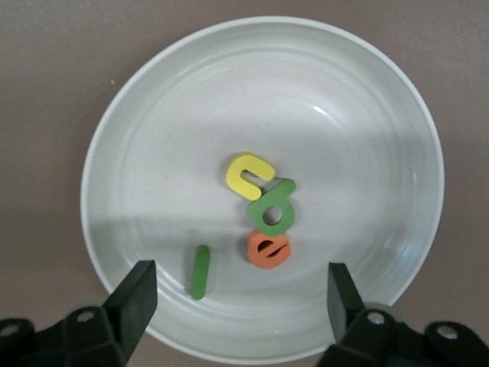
the beige plate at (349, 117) L-R distance from jaws: right: 6 centimeters
the beige plate offset above or below gripper aim (wrist camera): up: 7 centimeters
the beige plate z-depth: 21 centimeters
